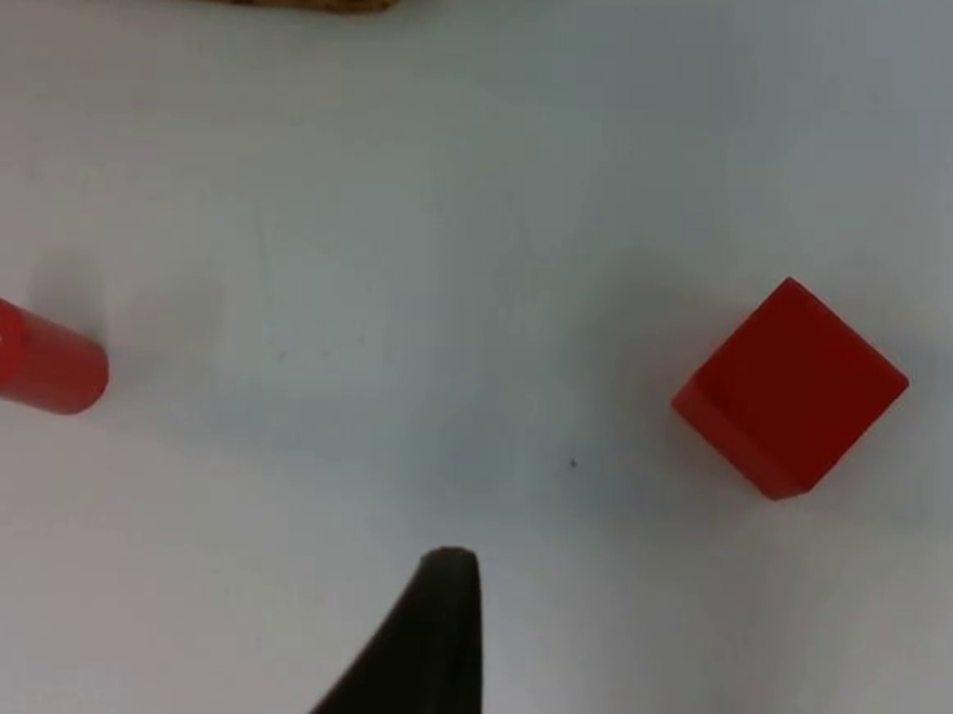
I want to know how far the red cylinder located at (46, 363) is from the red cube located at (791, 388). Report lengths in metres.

0.237 m

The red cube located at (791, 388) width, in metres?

0.061 m

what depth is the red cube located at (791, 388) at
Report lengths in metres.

0.310 m

